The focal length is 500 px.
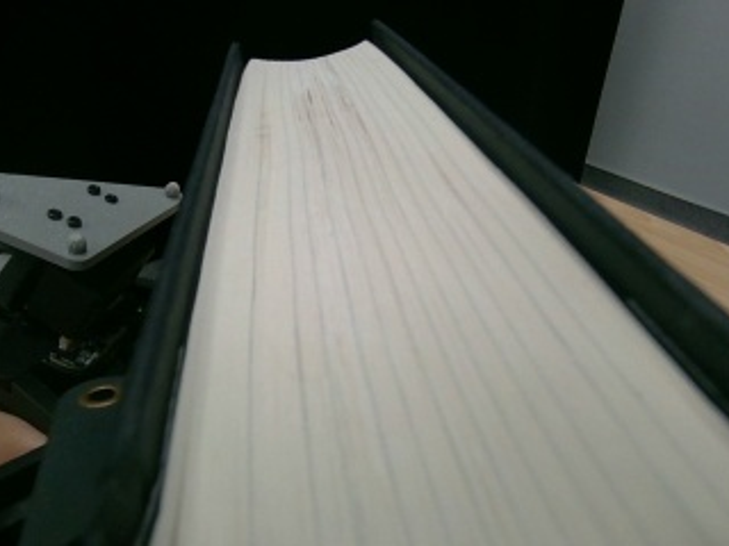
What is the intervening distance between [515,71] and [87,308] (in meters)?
1.479

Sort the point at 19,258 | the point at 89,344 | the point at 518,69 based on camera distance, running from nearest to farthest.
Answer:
the point at 19,258 → the point at 89,344 → the point at 518,69

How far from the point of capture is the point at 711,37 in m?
1.292

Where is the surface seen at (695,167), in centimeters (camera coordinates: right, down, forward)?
(92.0, -29.6, 144.3)

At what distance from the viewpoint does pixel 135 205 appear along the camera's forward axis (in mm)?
180

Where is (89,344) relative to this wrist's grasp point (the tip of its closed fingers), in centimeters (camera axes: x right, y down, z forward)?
(-10.8, 2.2, 7.3)

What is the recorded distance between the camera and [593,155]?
169.8 cm

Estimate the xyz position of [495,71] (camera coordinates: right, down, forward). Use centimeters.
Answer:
(38.3, -59.3, 148.3)

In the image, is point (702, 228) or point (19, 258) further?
point (702, 228)

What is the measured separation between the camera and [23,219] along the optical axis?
0.157 metres

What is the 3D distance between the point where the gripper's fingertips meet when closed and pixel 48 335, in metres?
0.138

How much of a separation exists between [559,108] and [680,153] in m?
0.370

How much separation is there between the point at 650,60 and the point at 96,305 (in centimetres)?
165.2

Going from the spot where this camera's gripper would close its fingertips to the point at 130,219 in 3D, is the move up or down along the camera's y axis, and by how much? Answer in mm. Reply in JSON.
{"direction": "up", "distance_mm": 26}

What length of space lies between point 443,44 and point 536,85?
28.7cm

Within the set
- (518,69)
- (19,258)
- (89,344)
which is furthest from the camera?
(518,69)

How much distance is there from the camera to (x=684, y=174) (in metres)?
1.474

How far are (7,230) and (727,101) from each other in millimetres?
1612

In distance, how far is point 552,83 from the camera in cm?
138.2

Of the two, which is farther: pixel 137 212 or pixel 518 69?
pixel 518 69

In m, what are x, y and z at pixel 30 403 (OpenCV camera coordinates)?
(-0.115, 0.045, 0.162)

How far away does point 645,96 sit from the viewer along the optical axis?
1477 mm

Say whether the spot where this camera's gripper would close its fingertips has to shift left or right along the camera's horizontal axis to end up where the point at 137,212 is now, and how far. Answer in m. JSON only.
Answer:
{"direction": "left", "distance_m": 0.084}

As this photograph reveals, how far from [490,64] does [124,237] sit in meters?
1.517

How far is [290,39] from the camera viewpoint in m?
1.179

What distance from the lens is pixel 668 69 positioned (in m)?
1.397
